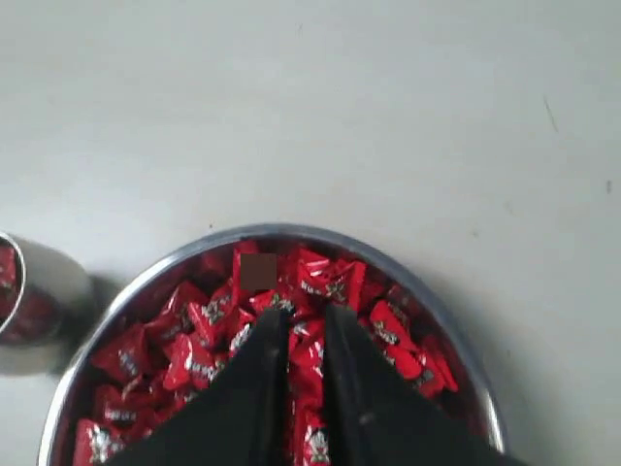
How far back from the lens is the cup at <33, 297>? approx. 9.9 in
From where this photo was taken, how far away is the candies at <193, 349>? approx. 10.4 in
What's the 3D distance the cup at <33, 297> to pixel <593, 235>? approx. 12.2 in
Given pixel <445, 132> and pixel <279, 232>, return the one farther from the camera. pixel <445, 132>
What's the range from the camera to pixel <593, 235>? approx. 11.0 in
